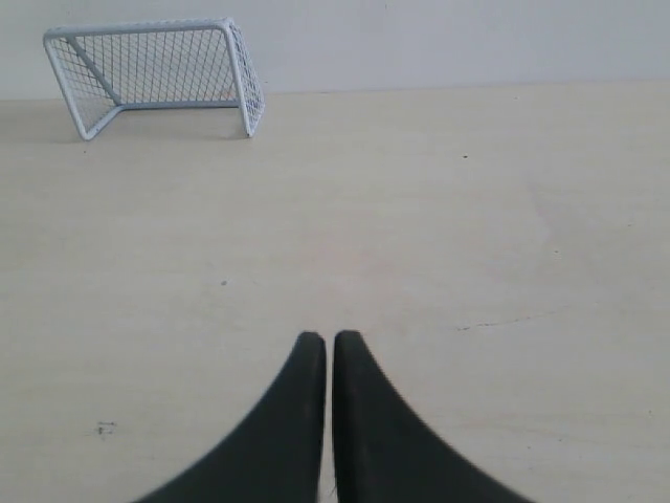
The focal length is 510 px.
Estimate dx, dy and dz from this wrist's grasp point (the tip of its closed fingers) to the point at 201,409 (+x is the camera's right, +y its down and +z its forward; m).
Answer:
(-0.078, 0.075, 0.190)

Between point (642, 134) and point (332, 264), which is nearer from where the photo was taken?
point (332, 264)

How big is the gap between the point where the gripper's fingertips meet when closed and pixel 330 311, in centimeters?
24.6

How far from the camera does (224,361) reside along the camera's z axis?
338 mm

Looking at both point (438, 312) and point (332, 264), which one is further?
point (332, 264)

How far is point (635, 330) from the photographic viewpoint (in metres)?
0.331

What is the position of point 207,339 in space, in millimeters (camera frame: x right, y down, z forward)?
(-86, 74, 354)

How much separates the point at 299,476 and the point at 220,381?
277 millimetres

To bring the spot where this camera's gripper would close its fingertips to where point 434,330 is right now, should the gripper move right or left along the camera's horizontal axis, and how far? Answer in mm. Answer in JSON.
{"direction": "right", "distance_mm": 68}

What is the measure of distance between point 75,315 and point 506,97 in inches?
20.57

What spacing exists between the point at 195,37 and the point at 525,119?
1.323ft

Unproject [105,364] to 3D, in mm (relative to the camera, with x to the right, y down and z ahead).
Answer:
(-151, 88, 344)

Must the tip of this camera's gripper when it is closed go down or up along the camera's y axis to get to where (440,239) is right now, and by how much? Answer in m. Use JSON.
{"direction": "up", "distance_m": 0.025}

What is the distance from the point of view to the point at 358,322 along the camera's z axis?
0.355 meters

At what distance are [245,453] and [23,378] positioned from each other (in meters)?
0.337

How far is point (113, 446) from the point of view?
11.61 inches

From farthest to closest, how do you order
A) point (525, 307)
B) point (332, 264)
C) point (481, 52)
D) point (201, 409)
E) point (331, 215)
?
point (481, 52) → point (331, 215) → point (332, 264) → point (525, 307) → point (201, 409)

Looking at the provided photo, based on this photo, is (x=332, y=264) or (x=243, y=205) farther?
(x=243, y=205)

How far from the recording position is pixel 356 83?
0.678 m

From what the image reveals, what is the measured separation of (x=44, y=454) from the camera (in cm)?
29.5

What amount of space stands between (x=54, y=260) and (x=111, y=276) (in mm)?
62

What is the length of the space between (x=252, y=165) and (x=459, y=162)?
213 millimetres

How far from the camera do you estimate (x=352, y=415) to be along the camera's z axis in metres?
0.082

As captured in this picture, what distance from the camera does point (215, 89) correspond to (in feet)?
2.213

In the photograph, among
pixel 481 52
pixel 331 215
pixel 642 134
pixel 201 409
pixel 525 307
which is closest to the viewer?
pixel 201 409

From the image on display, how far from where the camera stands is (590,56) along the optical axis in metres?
0.627

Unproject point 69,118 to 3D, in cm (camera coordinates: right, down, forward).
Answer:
(-34.8, -14.7, 68.6)
